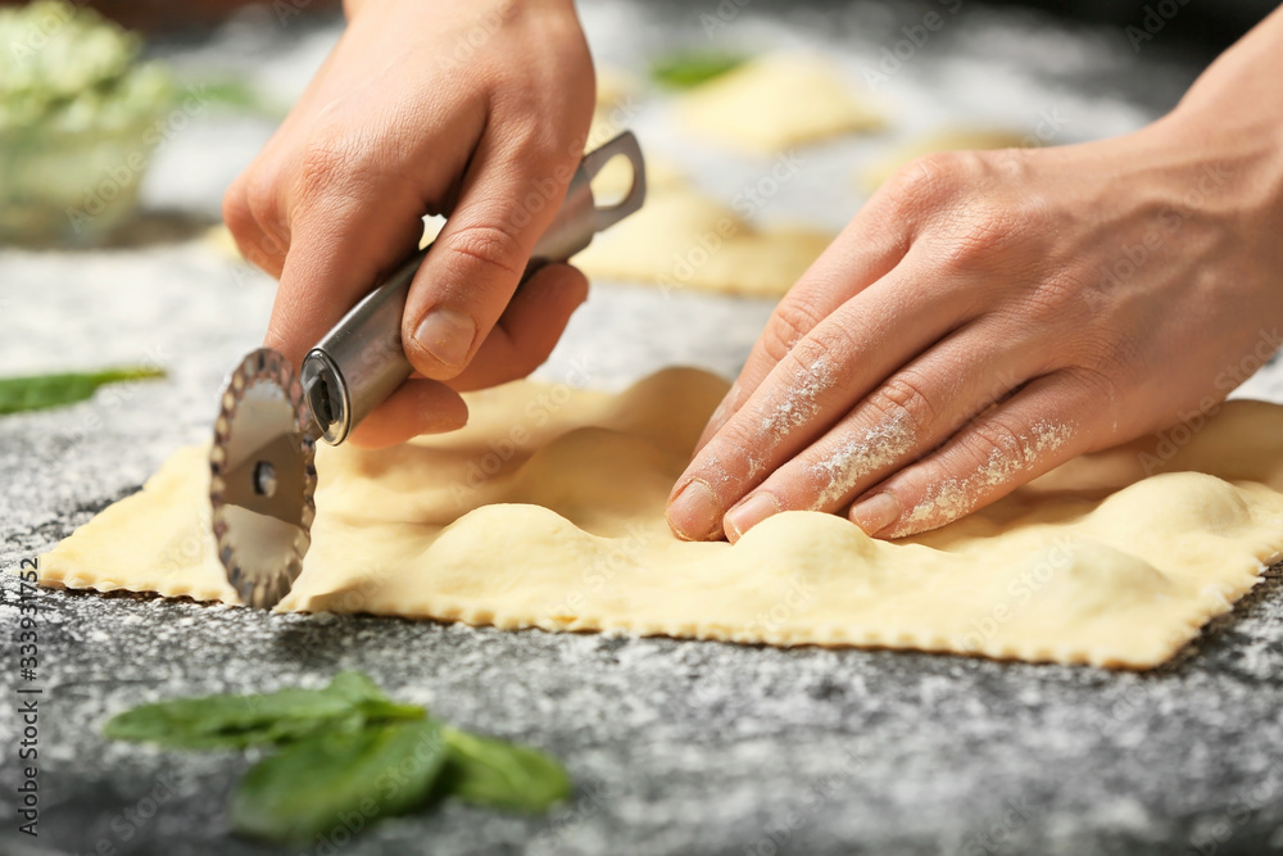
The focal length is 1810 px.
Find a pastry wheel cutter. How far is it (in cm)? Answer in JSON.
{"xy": [340, 401], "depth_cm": 45.0}
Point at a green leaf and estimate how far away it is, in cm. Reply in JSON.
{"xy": [259, 716], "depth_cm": 39.5}
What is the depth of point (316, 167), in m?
0.467
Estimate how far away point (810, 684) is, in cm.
41.4
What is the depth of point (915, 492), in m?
0.463
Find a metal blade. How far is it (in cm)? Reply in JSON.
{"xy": [263, 479], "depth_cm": 42.4}
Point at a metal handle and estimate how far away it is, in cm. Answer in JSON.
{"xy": [377, 316], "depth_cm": 45.4}
